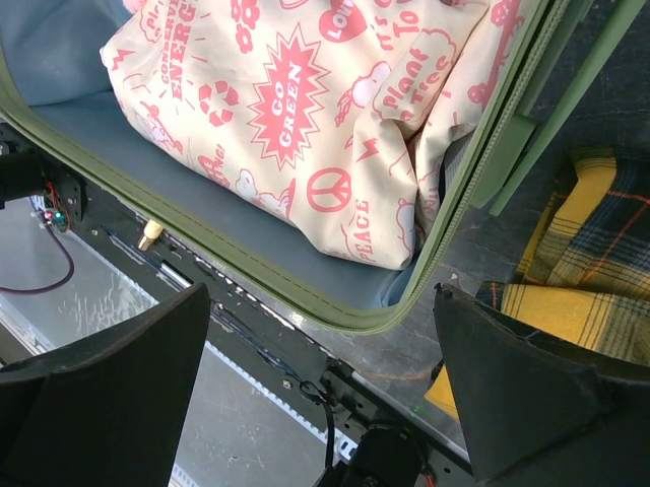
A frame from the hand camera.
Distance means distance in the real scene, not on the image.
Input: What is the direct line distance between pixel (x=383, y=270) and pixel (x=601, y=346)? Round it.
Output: 14 cm
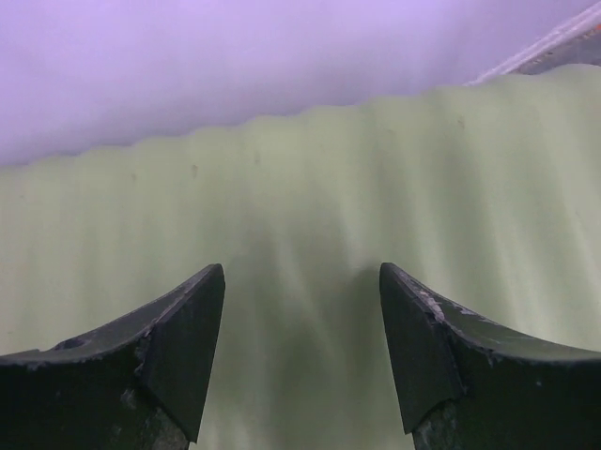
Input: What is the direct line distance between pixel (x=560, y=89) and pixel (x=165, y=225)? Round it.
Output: 22 cm
